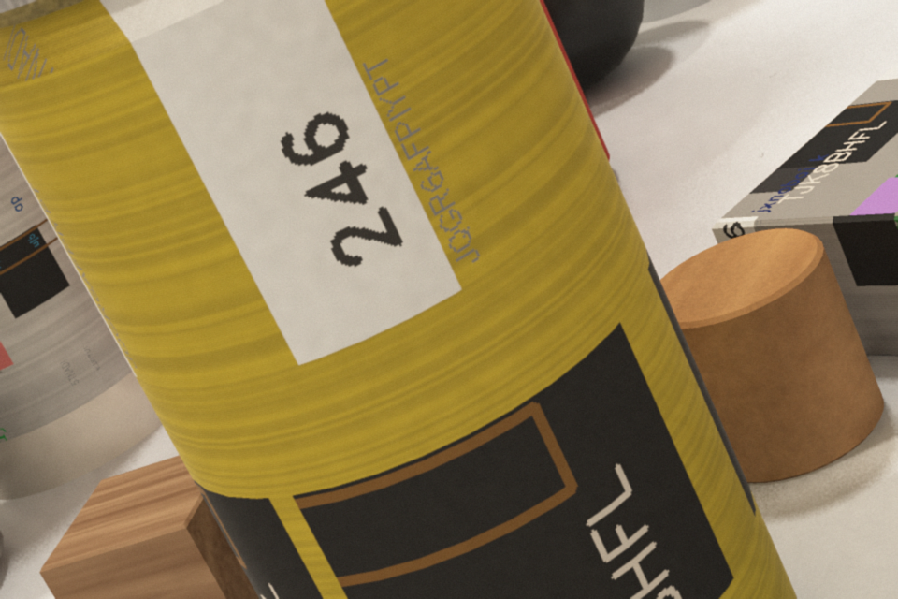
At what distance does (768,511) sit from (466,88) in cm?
11.1

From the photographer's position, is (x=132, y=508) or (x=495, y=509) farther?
(x=132, y=508)

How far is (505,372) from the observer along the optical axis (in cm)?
19.3

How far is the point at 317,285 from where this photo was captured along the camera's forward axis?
0.610 ft

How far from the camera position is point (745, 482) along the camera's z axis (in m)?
0.229

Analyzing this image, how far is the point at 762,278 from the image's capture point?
27.3 cm

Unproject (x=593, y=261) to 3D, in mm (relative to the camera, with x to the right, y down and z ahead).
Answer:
(16, -4, 200)

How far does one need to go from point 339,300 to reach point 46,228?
0.231 metres

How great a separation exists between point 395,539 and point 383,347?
0.076 feet

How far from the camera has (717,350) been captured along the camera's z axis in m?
0.270

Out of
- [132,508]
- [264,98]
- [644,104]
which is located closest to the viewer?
[264,98]

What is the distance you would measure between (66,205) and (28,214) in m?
0.214

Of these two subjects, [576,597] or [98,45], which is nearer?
[98,45]

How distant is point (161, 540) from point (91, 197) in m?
0.111

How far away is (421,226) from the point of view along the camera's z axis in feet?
0.611

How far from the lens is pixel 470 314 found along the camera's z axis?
0.190m

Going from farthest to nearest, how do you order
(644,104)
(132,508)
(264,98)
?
(644,104), (132,508), (264,98)

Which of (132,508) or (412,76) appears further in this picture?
(132,508)

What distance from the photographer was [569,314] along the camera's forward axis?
19.7 cm

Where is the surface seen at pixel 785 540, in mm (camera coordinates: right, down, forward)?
(50, 35, 262)

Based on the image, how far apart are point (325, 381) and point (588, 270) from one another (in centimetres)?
3.3

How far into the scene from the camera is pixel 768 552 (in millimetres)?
226

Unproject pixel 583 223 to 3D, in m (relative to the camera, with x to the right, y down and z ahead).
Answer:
(0.015, -0.009, 0.200)
